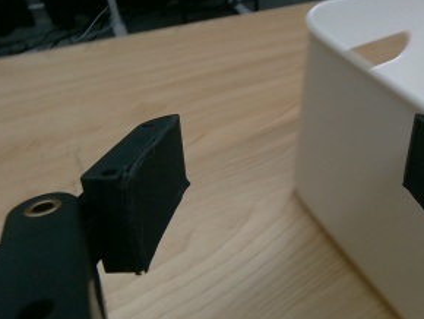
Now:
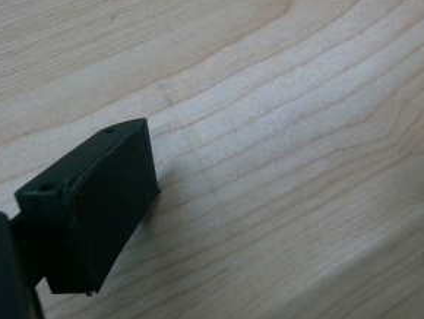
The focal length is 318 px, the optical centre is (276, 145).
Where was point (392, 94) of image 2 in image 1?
[231, 303]
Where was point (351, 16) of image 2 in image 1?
[220, 251]
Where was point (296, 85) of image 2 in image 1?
[178, 297]
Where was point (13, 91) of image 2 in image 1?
hidden
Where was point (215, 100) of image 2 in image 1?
[131, 307]
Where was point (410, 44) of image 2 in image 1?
[248, 270]
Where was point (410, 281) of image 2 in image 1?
out of view
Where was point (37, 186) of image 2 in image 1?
on the gripper
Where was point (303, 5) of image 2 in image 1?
[194, 243]
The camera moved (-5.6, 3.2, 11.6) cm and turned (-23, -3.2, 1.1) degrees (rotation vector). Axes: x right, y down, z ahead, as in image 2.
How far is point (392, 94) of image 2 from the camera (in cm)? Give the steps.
Match in image 1: (231, 303)
Lens distortion: small
Without the rotation = (231, 303) rotated by (23, 3.2, -1.1) degrees = (254, 164)
Disparity in x = 254 - 392 = -138 px
Pixels from centre = 254 - 276 = -22 px
Depth = (focal length · move right - pixels from centre · move ahead) / disparity = (318 · (-5.6) - (-22) · 11.6) / (-138) = (-1780.8 - (-255.2)) / (-138) = -1525.6 / (-138) = 11.1 cm
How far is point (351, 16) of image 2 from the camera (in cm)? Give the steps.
Match in image 1: (220, 251)
Lens distortion: small
Without the rotation = (220, 251) rotated by (23, 3.2, -1.1) degrees = (241, 120)
Disparity in x = 241 - 351 = -110 px
Pixels from centre = 241 - 276 = -35 px
Depth = (focal length · move right - pixels from centre · move ahead) / disparity = (318 · (-5.6) - (-35) · 11.6) / (-110) = (-1780.8 - (-406)) / (-110) = -1374.8 / (-110) = 12.5 cm
